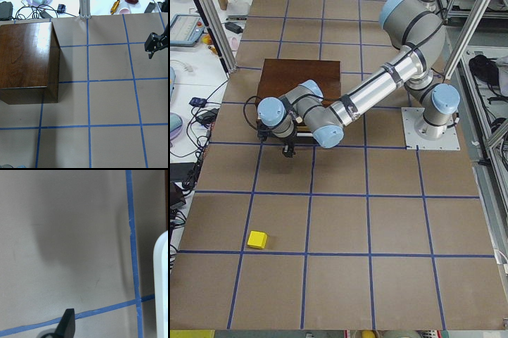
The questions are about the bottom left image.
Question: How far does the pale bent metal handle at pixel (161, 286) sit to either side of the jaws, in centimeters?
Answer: right: 3.7 centimeters

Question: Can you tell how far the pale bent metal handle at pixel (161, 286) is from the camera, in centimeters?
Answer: roughly 14.3 centimeters

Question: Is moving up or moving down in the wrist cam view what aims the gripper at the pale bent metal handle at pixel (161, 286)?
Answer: up

